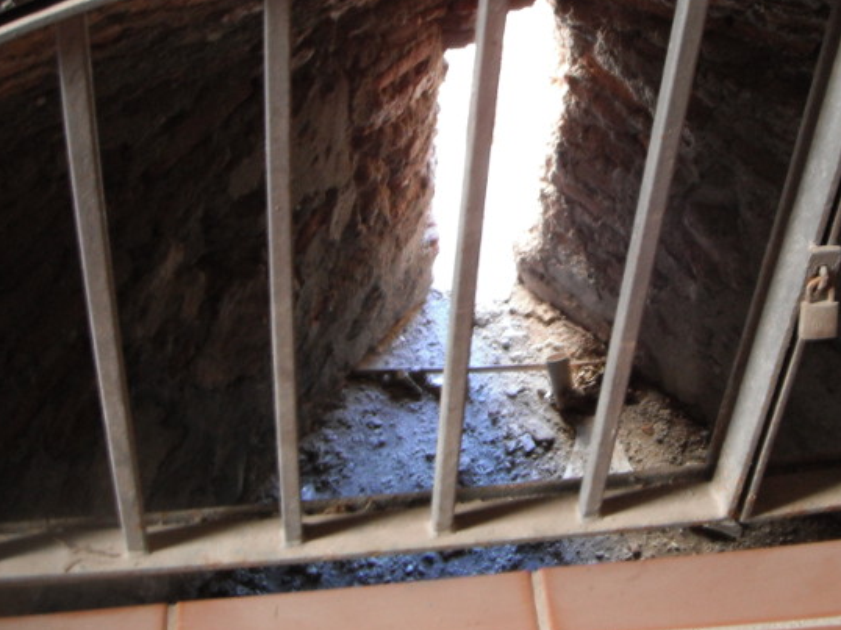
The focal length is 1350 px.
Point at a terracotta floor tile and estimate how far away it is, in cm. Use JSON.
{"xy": [365, 616], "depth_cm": 117.3}
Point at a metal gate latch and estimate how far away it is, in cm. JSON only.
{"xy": [819, 304], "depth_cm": 109.7}
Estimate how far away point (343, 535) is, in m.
1.181
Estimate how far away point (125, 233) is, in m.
1.749
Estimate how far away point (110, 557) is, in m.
1.155
